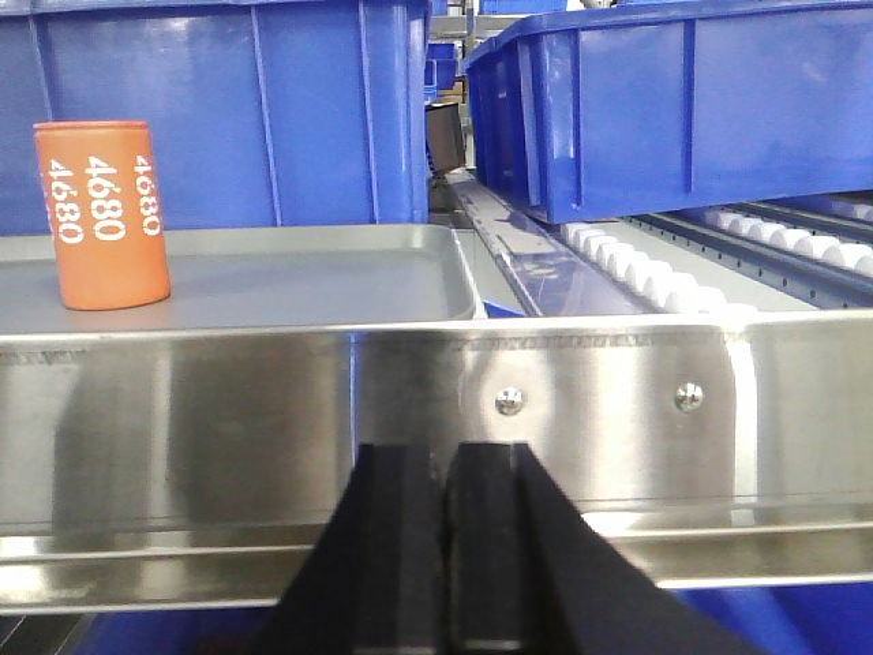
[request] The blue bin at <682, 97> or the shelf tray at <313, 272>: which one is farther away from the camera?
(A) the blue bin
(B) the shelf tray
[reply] (A)
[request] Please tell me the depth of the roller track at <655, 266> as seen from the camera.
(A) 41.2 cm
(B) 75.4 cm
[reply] (A)
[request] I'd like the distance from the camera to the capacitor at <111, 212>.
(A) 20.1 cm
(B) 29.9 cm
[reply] (B)
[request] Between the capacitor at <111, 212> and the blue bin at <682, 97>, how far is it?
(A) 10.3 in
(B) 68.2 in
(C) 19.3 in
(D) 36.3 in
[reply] (C)
